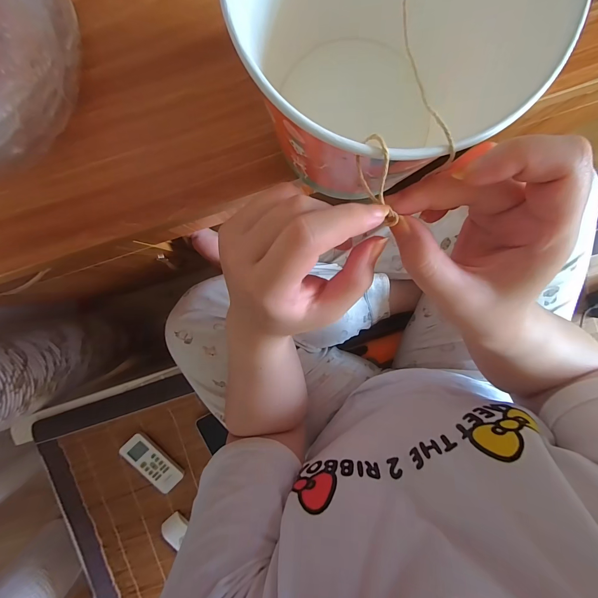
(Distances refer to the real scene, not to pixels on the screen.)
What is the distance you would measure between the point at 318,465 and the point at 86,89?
40.3 cm

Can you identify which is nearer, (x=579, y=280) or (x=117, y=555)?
(x=579, y=280)

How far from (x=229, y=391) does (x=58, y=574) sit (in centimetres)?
92.3

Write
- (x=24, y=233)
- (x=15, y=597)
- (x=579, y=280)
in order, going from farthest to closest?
(x=15, y=597) > (x=579, y=280) > (x=24, y=233)

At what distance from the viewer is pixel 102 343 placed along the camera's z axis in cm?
83.2

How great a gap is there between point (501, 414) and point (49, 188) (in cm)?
44.6

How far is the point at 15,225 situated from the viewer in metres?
0.282

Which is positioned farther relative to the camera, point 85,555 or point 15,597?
point 15,597

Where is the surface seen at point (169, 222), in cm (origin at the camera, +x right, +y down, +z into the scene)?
(-11.9, -7.0, 27.8)

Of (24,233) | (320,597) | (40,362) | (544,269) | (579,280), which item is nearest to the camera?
(544,269)

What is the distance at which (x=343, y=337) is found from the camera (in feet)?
1.577

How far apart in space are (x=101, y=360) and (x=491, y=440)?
91.8cm

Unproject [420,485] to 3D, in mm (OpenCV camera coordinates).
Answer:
(103, 158, 256)

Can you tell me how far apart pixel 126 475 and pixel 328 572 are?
584mm

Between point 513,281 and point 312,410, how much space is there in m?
0.325

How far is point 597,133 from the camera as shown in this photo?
42.12 inches

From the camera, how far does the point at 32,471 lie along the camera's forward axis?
80.0 cm

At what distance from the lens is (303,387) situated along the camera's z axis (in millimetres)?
369

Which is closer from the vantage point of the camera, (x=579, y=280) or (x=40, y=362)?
(x=579, y=280)

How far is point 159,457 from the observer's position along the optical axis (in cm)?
61.5

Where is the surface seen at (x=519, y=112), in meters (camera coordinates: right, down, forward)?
(0.100, -0.084, 0.137)

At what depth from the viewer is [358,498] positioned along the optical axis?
0.869 ft

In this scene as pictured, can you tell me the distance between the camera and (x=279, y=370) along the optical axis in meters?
0.281
